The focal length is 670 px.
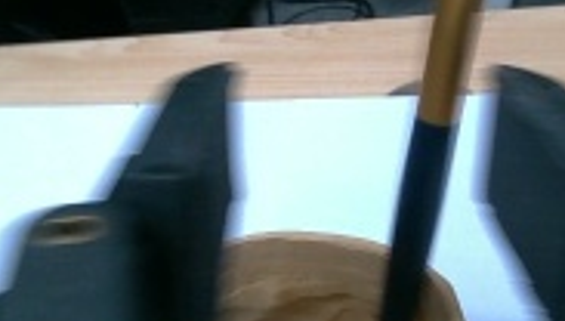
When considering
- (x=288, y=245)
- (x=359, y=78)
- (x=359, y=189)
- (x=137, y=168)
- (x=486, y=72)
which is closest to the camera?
(x=137, y=168)

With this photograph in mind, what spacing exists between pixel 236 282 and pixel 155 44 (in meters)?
0.321

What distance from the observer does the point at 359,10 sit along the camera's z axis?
1681mm

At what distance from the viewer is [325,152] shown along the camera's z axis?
29.2 cm

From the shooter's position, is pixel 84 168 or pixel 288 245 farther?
pixel 84 168

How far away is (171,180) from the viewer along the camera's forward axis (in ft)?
0.239

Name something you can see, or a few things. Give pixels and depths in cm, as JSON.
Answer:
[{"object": "slim brush", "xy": [433, 143], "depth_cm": 9.6}]

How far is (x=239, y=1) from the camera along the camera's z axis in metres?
1.727

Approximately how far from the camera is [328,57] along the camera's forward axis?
0.373m

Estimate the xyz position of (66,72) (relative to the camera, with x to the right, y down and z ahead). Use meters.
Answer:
(-0.147, -0.060, 0.456)

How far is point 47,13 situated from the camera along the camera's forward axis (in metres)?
1.505

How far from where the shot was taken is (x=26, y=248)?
0.067 metres

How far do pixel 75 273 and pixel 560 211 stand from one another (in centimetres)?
5.6

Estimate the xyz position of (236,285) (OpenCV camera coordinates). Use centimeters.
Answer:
(-1.1, 2.8, 15.8)

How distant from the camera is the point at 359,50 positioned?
37.0 cm

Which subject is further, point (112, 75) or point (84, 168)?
point (112, 75)

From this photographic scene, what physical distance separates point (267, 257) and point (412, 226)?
2.30 inches
